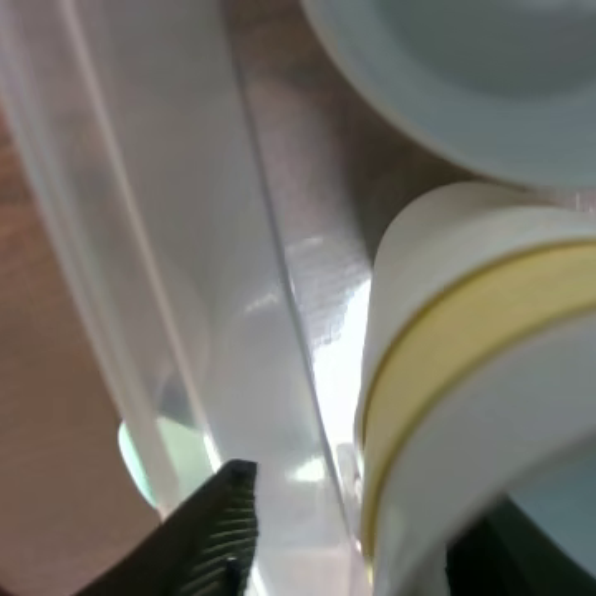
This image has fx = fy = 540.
Prompt: My fingers need to get to the bowl at (570, 83). Left or right, up or down, forward or back, by how much each, in cm? No need to be exact.
Response: I'd say 7 centimetres to the right, 6 centimetres up and 10 centimetres forward.

